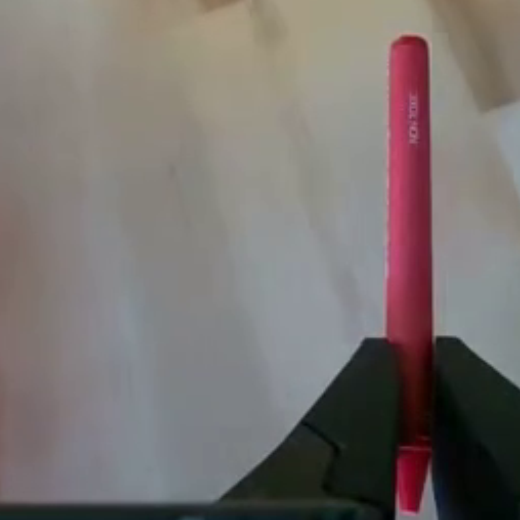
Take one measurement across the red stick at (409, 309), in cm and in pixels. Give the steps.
Actual size ≈ 7.8 cm
Edges: (405, 37), (412, 512)
Apparent size = √((412 − 405)² + (512 − 37)²) = 475 px
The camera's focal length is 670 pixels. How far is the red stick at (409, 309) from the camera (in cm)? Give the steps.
Distance = focal length × actual size / apparent size = 670 × 7.8 / 475 = 11.0 cm
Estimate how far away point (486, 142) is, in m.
0.152
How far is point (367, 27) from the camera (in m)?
0.168
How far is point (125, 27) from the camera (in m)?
0.176
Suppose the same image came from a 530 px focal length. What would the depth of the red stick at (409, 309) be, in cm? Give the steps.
Distance = focal length × actual size / apparent size = 530 × 7.8 / 475 = 8.7 cm
